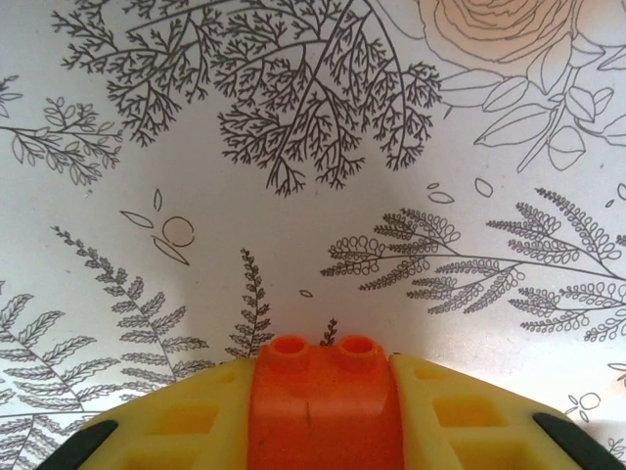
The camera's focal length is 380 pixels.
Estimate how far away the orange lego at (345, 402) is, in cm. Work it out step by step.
Real size ~ 3.1 cm
Edge pixels: (250, 402), (398, 402)
Apparent size = 398 - 250 = 148 px
Depth = focal length * real size / apparent size = 380 * 3.1 / 148 = 8.0 cm
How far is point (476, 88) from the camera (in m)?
0.083
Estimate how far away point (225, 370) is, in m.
0.087
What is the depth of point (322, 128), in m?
0.084
